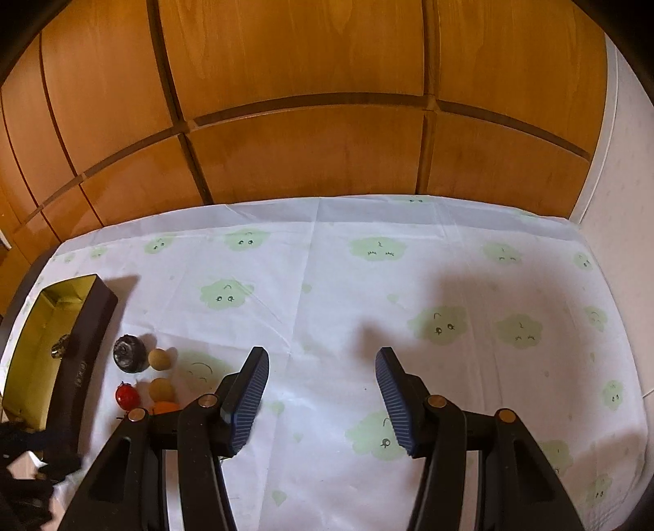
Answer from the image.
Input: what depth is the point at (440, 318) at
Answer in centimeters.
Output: 23.8 centimeters
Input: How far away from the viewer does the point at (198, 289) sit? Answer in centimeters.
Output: 28.8 centimeters
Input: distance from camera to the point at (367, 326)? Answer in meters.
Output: 0.241 meters
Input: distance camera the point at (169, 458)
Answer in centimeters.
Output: 15.9 centimeters
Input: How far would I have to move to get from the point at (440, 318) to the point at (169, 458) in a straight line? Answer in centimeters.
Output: 30.3 centimeters
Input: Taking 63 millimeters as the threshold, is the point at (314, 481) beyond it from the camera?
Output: Yes
